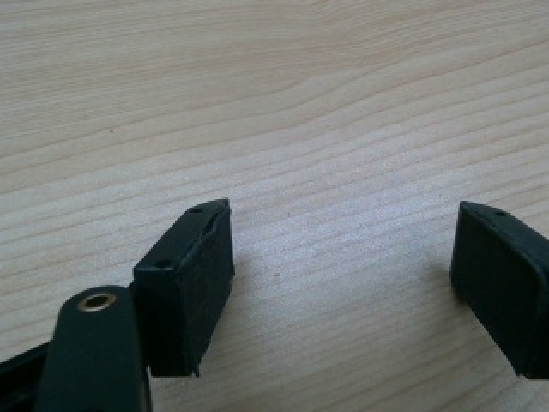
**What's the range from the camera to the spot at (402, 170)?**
around 125 mm

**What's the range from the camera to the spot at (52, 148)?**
around 139 mm

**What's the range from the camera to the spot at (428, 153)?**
around 128 mm

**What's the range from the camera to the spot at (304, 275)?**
around 110 mm

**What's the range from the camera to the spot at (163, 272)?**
around 65 mm

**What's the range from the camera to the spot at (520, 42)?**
around 153 mm

